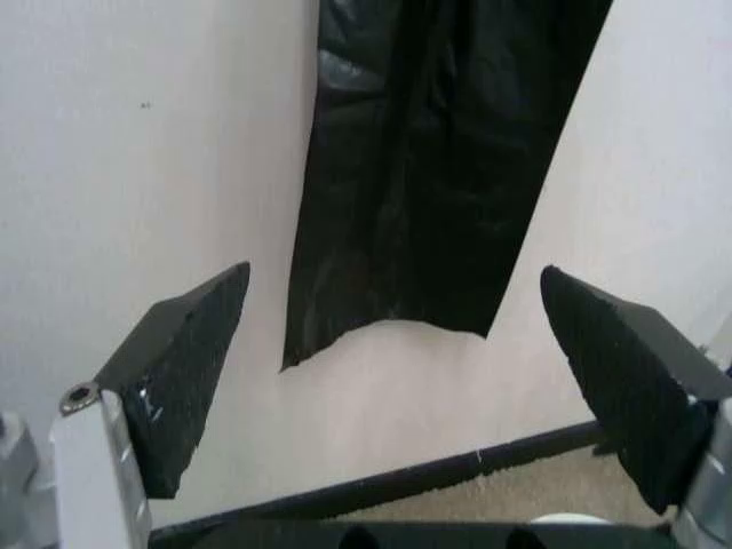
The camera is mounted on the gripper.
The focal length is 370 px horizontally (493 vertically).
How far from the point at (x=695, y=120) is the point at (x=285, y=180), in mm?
~639mm.
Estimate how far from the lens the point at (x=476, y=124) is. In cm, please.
~40.5cm.
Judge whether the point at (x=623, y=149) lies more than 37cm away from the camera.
Yes.
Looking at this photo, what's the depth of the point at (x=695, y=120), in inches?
~22.8in.
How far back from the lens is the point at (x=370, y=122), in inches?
~13.2in.
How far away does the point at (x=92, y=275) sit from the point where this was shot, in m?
~0.381m.
